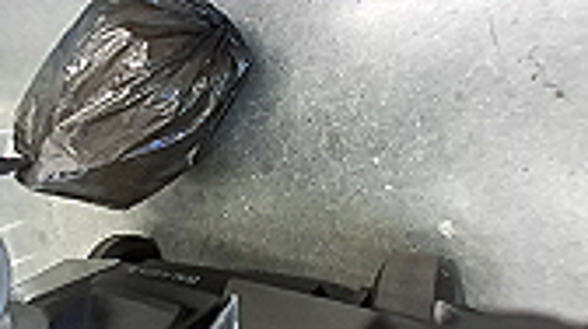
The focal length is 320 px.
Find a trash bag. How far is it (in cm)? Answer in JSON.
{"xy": [138, 82], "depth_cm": 35.9}
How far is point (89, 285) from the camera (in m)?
0.426
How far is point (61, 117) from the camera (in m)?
0.378
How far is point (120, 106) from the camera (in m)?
0.366
